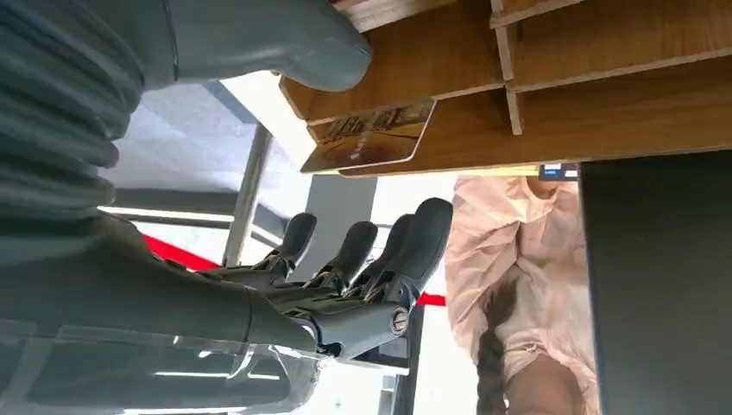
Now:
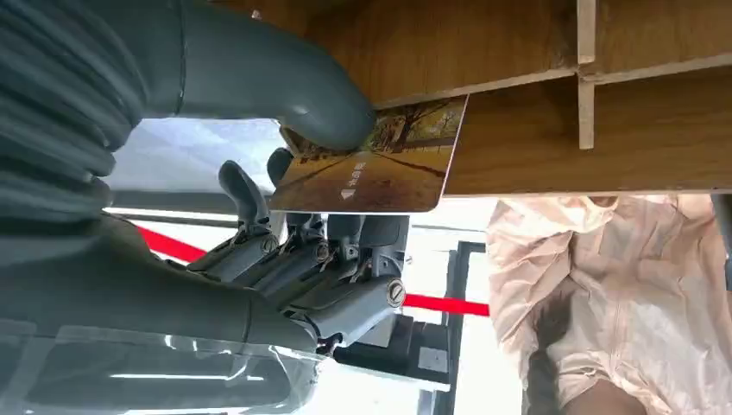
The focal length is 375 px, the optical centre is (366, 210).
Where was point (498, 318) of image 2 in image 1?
[453, 302]
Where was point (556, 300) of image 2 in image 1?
[504, 285]
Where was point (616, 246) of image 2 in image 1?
[556, 237]
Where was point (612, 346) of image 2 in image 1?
[550, 323]
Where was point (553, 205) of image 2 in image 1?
[501, 197]
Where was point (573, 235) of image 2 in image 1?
[519, 226]
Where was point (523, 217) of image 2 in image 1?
[475, 210]
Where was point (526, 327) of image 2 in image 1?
[478, 310]
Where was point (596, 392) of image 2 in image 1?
[536, 365]
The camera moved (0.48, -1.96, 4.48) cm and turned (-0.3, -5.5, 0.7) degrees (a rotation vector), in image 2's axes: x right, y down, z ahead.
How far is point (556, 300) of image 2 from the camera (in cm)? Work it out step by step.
Match in image 1: (504, 285)
Lens distortion: small
With the camera's turn undone = (504, 285) rotated by (0.3, 5.5, -0.7) degrees = (547, 284)
Shift in y = 284 - 300 = -16 px
Pixels from centre = 284 - 210 = 74 px
Depth = (focal length × move down - pixels from centre × move ahead) / shift = (375 × (-1.96) - 74 × 4.48) / (-16) = (-735 - 331.52) / (-16) = -1066.52 / (-16) = 66.7 cm
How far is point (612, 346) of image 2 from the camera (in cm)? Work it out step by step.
Match in image 1: (550, 323)
Lens distortion: small
With the camera's turn undone = (550, 323) rotated by (0.3, 5.5, -0.7) degrees = (598, 324)
Shift in y = 324 - 346 = -22 px
Pixels from centre = 324 - 210 = 114 px
Depth = (focal length × move down - pixels from centre × move ahead) / shift = (375 × (-1.96) - 114 × 4.48) / (-22) = (-735 - 510.72) / (-22) = -1245.72 / (-22) = 56.6 cm
